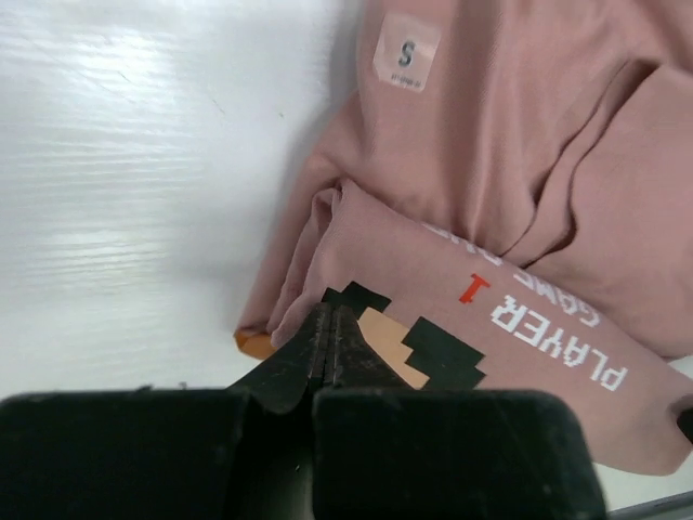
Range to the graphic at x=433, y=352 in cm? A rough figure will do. 18 centimetres
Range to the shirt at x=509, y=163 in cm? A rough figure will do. 17 centimetres
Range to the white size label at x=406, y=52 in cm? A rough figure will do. 14 centimetres
